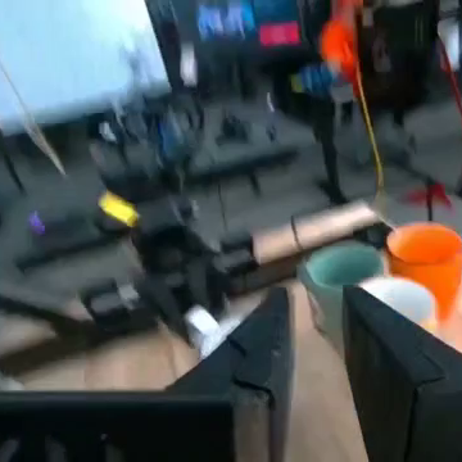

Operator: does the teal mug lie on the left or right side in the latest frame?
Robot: right
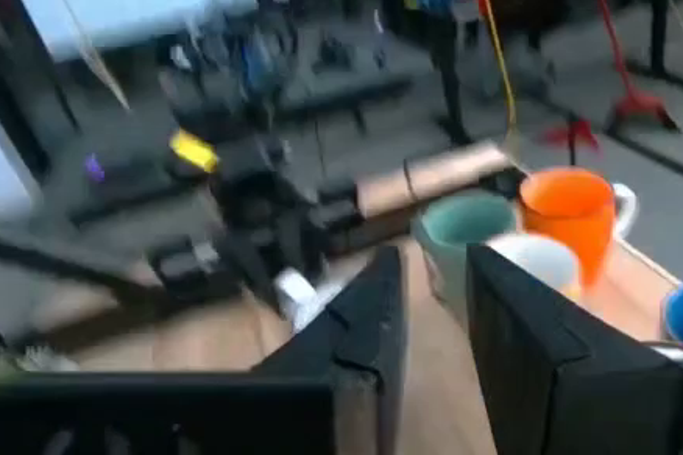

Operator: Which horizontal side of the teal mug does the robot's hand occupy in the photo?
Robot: left
